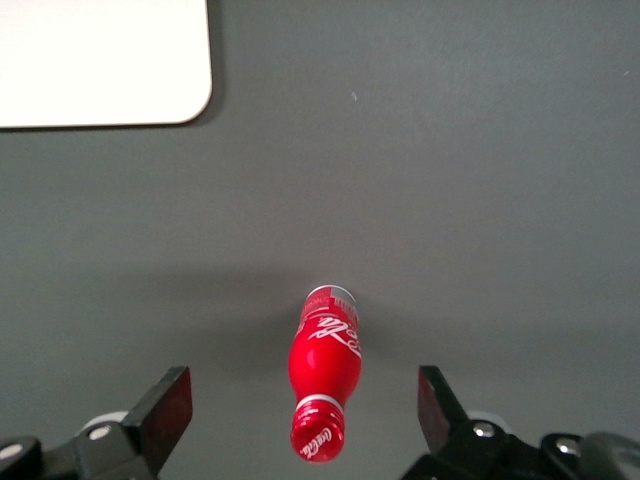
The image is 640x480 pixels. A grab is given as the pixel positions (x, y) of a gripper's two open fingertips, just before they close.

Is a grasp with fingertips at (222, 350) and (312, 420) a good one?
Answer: No

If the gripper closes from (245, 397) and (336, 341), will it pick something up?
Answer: No

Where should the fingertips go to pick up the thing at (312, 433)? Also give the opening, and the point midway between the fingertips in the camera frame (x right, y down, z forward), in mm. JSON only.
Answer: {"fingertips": [[276, 388], [364, 392]], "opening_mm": 52, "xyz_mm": [-2, 89, 228]}

